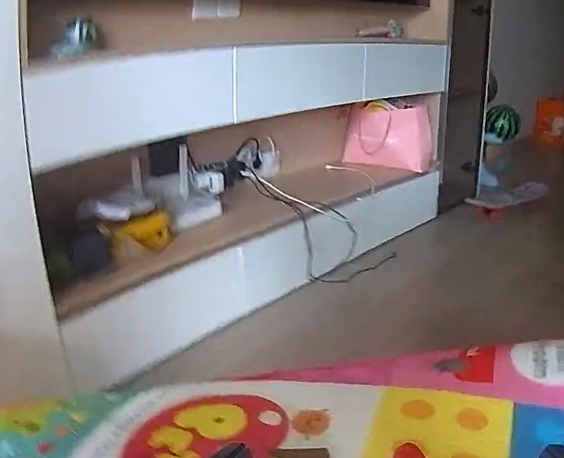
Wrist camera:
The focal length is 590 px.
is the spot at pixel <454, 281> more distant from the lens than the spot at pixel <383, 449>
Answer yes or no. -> yes
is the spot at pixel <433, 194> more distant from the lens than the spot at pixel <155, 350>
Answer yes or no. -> yes
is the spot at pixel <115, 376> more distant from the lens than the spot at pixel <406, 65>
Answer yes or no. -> no
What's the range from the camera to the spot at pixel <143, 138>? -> The depth is 1.33 meters.
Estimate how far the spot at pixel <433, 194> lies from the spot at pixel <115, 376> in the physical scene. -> That's roughly 1.51 meters.
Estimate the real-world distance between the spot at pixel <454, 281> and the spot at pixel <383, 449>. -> The distance is about 1.56 meters.
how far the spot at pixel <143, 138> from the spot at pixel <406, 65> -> That's roughly 1.11 meters.
